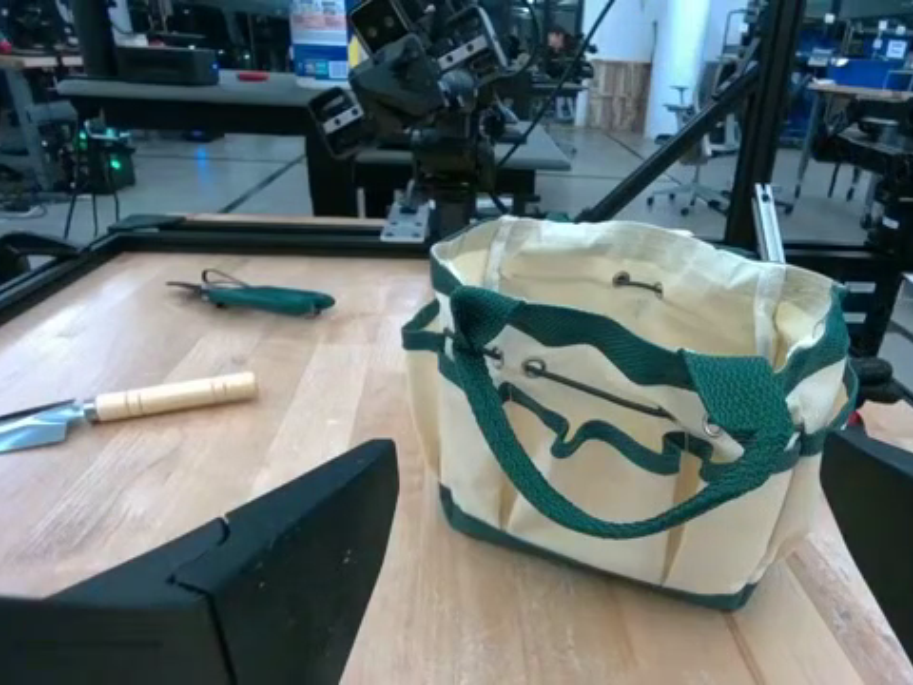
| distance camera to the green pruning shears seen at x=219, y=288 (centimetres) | 57.4 |
